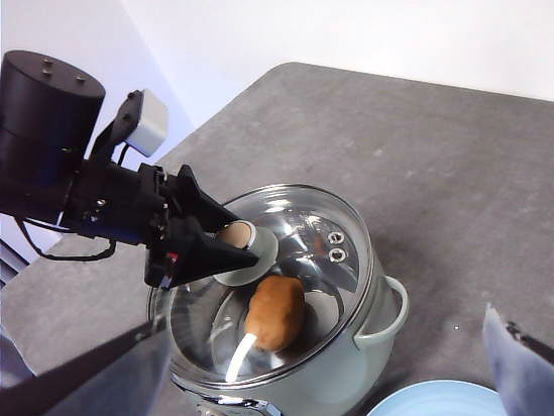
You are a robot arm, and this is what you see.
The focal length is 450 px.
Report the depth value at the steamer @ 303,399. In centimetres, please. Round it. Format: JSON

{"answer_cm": 42}

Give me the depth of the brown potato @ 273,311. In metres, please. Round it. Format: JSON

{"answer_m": 0.47}

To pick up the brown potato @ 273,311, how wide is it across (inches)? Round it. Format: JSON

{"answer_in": 2}

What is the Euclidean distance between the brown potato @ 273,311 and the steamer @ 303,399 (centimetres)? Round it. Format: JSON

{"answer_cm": 10}

